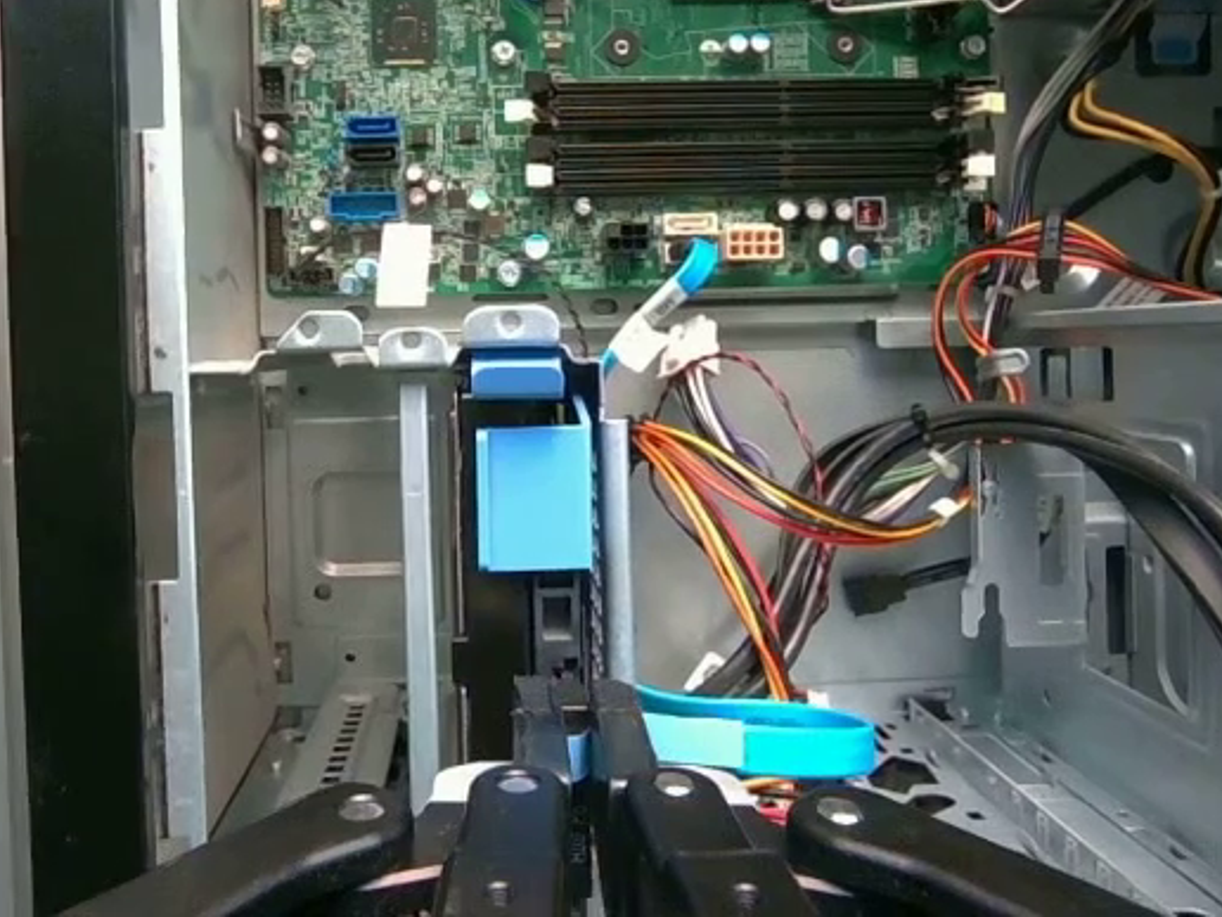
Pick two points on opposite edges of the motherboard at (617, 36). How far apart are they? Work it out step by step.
True size: about 24.6 cm
Edges: (258, 39), (987, 33)
Size in the image = sqrt((987 - 258)^2 + (39 - 33)^2) = 729 px
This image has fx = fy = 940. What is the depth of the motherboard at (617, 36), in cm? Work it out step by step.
Distance from the camera = focal length * true size / size in the image = 940 * 24.6 / 729 = 31.7 cm
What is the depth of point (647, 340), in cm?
26.4
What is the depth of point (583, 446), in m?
0.172
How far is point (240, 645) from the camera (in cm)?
27.6
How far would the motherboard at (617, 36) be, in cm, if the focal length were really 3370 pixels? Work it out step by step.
Distance from the camera = focal length * true size / size in the image = 3370 * 24.6 / 729 = 113.7 cm
